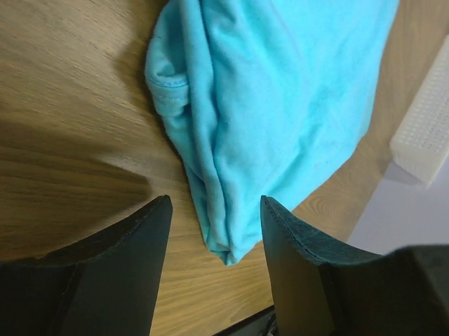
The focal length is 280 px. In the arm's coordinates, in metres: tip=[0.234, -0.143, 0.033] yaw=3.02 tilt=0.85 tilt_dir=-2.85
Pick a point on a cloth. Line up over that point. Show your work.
Cloth: pixel (262, 85)
Going straight down, the gripper lands at: (192, 187)
Offset right in the image ~ 0.031 m
Offset up in the image ~ 0.057 m
Image right, in the arm's axes = (cos(yaw), sin(yaw)) = (cos(3.02), sin(3.02)) = (-0.993, 0.121)
Image up, in the arm's axes = (-sin(yaw), cos(yaw)) = (-0.121, -0.993)
Move = offset right * image right + offset up * image up = 0.031 * (-0.993, 0.121) + 0.057 * (-0.121, -0.993) = (-0.038, -0.053) m
Goal = tip + move = (0.234, -0.143) + (-0.038, -0.053) = (0.196, -0.196) m
Distance to move = sqrt((-0.038)**2 + (-0.053)**2) = 0.065 m
Already lined up (within 0.02 m)? 0.065 >= 0.02, so no
